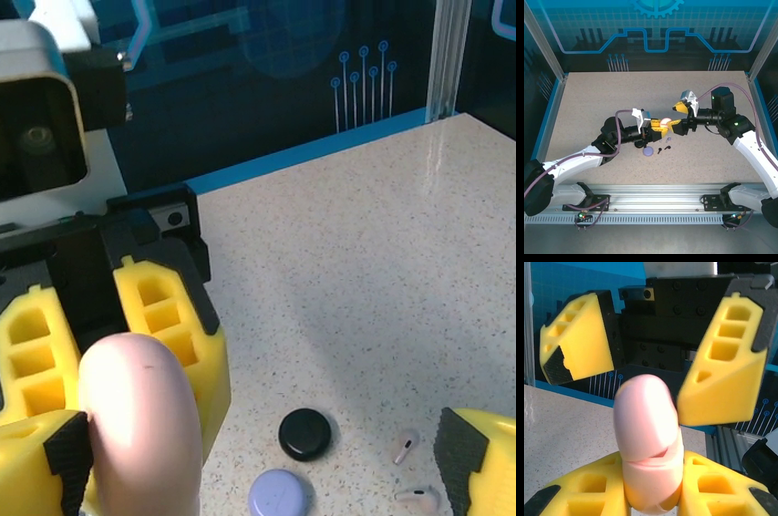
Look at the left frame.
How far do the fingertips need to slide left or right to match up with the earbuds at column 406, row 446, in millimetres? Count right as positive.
128
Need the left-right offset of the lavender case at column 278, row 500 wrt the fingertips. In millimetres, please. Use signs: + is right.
15
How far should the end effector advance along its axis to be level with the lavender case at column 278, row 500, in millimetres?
167
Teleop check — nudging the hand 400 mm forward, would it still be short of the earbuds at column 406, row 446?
No.
